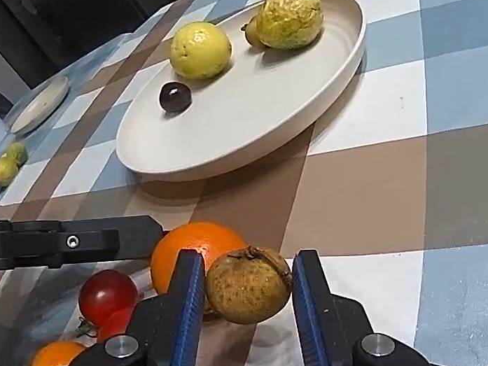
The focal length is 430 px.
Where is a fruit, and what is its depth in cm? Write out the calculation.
Location: (247, 280)
Edge pixels: (248, 246), (248, 323)
Size in the image = 323 - 246 = 77 px
Real size ≈ 2.4 cm
Distance from the camera = focal length * real size / size in the image = 430 * 2.4 / 77 = 13.4 cm
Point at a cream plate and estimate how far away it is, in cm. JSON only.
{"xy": [244, 113], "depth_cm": 29.4}
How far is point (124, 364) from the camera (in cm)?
7.4
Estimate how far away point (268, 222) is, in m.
0.21
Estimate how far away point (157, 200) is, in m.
0.28
